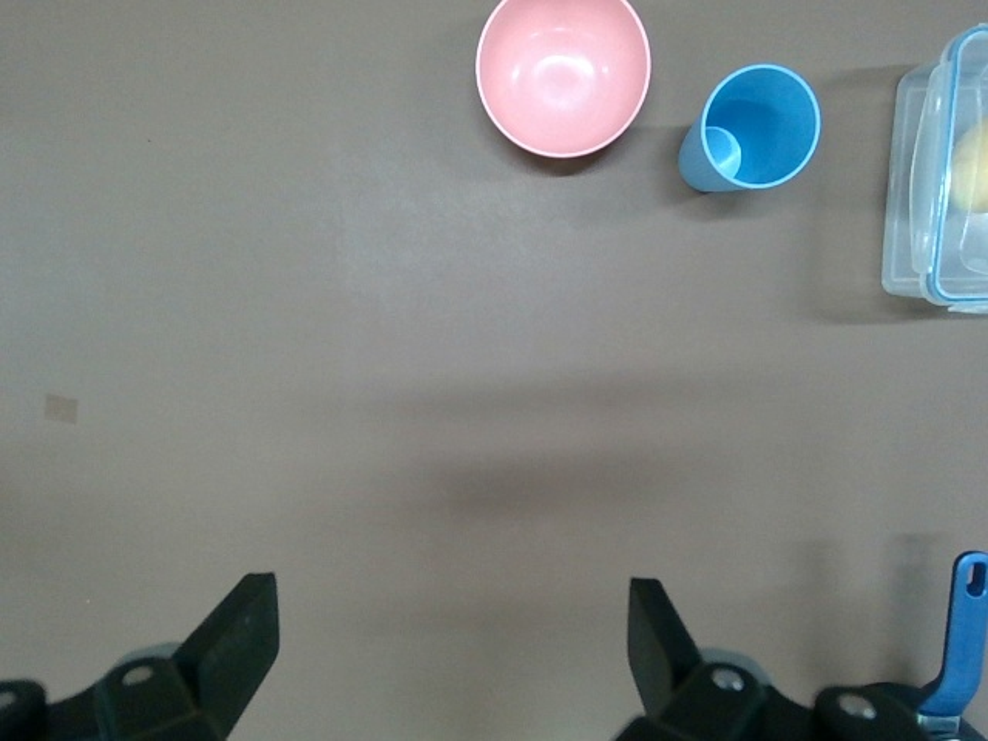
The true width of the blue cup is 3.4 inches.
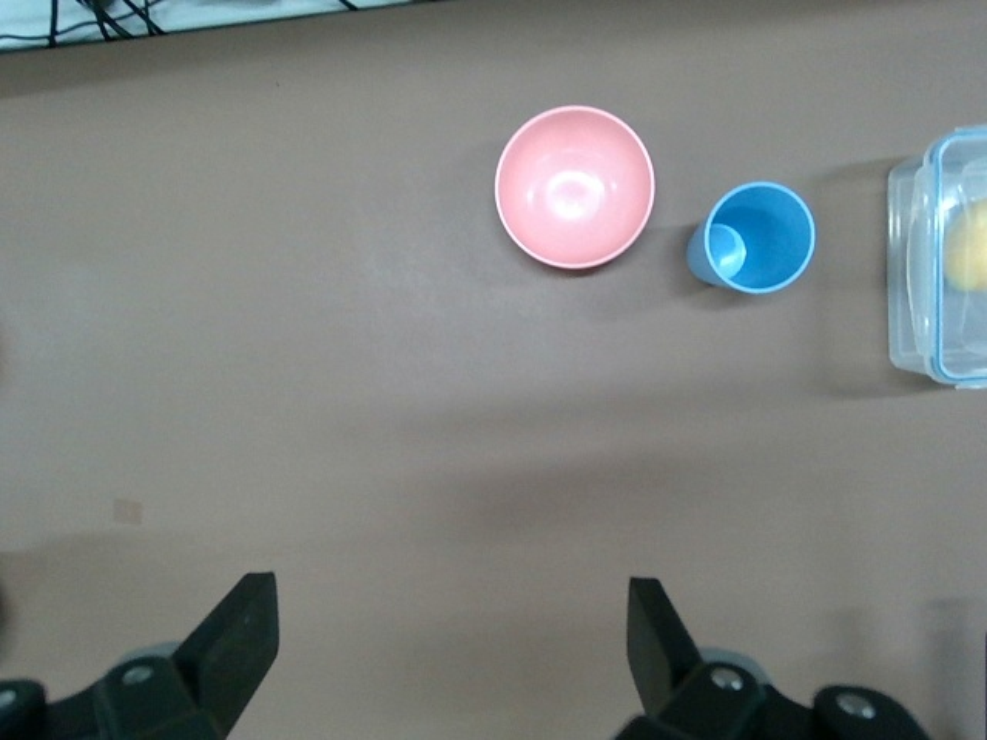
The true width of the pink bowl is 5.3 inches.
